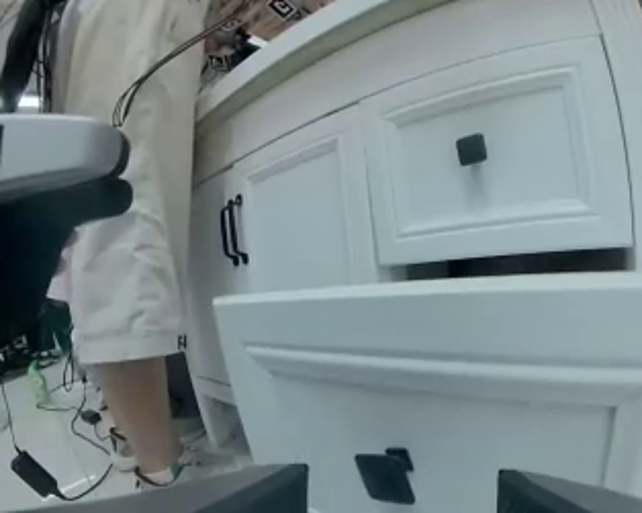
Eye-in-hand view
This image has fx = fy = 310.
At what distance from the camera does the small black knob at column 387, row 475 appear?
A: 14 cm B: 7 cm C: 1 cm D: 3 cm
A
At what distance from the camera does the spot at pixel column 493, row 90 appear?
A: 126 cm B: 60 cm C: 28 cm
C
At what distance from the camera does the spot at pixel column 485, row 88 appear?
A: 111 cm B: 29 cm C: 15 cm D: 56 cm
B
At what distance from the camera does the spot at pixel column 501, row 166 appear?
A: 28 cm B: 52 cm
A
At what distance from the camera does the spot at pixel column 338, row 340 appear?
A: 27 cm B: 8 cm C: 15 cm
C
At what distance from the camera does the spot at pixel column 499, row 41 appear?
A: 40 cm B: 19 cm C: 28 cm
C
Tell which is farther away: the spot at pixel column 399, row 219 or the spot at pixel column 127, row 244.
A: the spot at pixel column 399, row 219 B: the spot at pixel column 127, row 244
B
